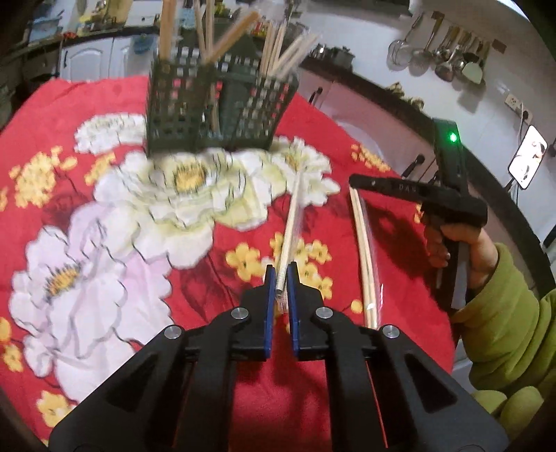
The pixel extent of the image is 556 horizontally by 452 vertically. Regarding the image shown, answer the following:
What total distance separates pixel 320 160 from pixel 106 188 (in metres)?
0.290

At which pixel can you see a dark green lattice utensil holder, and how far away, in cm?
(215, 108), 21.0 cm

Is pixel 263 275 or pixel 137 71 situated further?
pixel 137 71

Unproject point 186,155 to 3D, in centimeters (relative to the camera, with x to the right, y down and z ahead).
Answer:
(-9.8, -7.0, 20.8)

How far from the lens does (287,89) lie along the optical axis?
233mm

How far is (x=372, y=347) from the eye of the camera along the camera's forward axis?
0.064 meters

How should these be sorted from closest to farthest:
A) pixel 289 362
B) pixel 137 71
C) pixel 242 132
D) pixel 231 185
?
pixel 289 362 → pixel 231 185 → pixel 242 132 → pixel 137 71

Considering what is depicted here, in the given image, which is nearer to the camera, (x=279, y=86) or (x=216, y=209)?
(x=216, y=209)

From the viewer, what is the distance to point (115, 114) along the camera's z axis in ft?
0.721

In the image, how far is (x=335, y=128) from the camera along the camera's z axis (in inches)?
18.76

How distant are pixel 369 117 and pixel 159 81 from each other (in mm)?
511

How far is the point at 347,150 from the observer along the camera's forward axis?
1.283 feet

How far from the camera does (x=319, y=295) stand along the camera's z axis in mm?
95

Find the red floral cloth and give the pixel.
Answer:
[104,115]

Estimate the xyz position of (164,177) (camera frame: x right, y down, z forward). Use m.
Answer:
(-0.106, -0.042, 0.179)

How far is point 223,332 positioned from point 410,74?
1242mm

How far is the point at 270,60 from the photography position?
0.790 feet

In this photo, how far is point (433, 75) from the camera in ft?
2.093

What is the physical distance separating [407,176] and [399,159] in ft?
0.172
